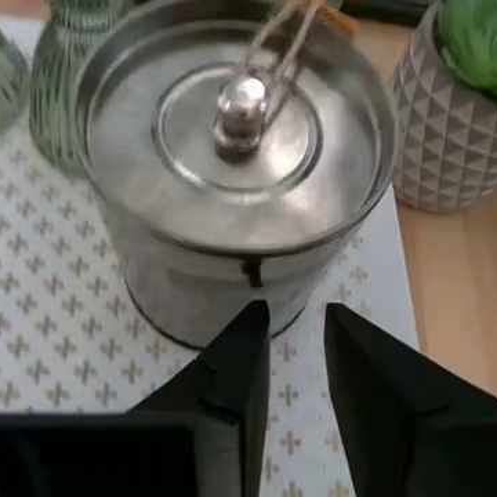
In the wrist camera frame, the gripper points at the round silvery metal holder at x=238, y=166 by going up.
To line up with the round silvery metal holder at x=238, y=166, the gripper must shift left.
Looking through the camera, the round silvery metal holder at x=238, y=166 is about 10 centimetres away.
